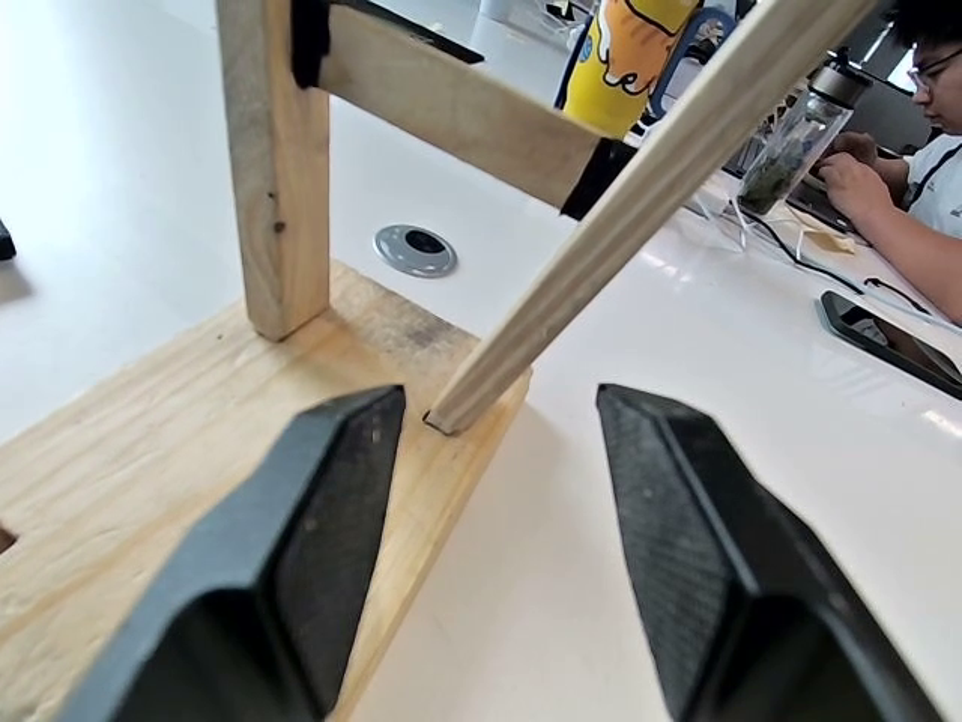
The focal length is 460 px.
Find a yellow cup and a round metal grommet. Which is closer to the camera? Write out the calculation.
Yellow cup: pixel (633, 38), depth ≈ 41.6 cm
Round metal grommet: pixel (409, 248), depth ≈ 32.0 cm
Comparison: 32.0 < 41.6
Closer: round metal grommet
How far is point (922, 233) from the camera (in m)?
0.68
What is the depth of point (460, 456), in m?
0.19
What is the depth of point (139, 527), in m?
0.14
